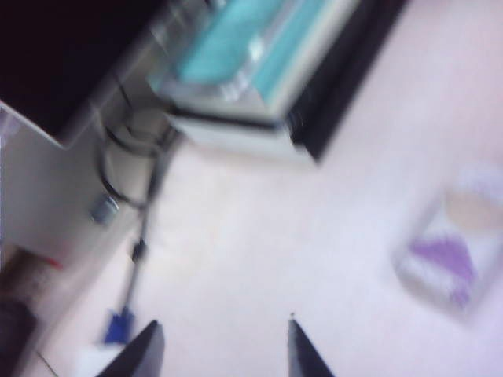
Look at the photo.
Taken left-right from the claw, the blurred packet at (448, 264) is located 13.4 centimeters right.
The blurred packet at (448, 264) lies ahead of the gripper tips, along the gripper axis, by 12.0 centimeters.
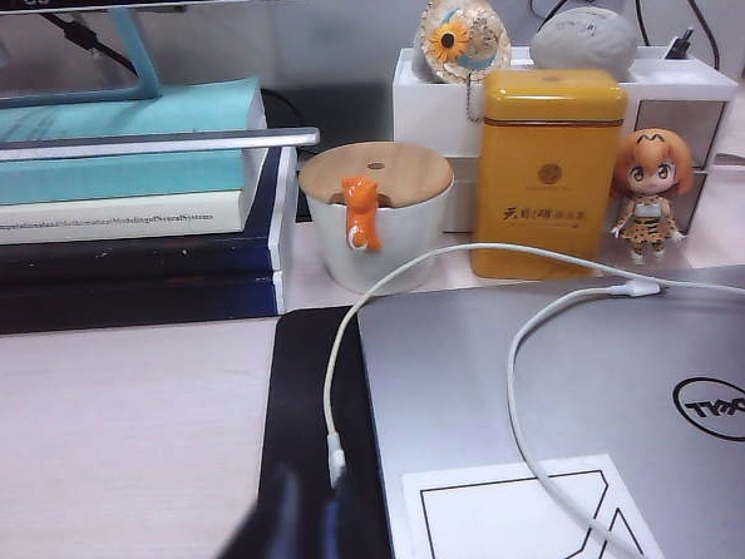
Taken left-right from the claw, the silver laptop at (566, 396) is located 10.4 centimeters right.
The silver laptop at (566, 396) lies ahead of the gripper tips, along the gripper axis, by 15.0 centimeters.
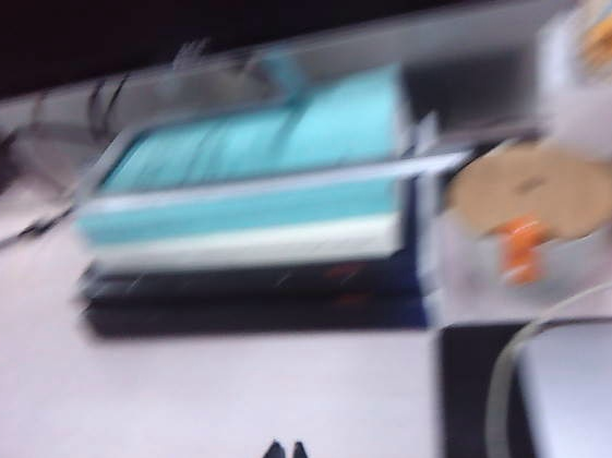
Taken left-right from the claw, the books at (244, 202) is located 6.5 centimeters left.
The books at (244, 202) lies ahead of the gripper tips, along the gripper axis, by 26.8 centimeters.
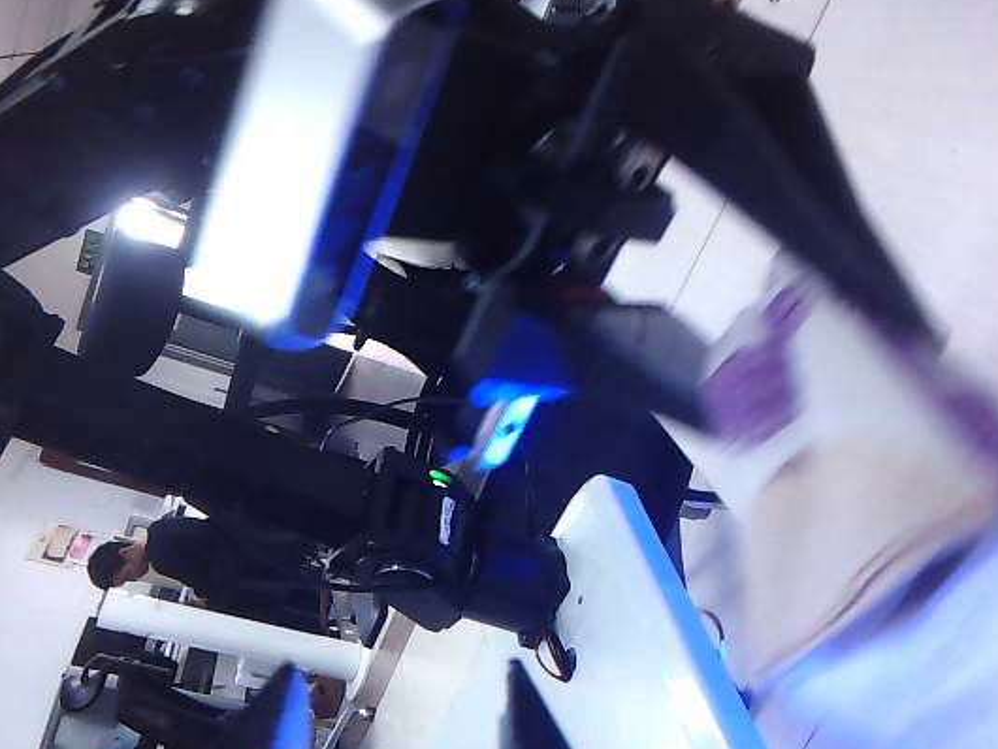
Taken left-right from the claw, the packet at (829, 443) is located 6.2 centimeters right.
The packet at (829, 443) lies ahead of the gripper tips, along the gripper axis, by 4.7 centimeters.
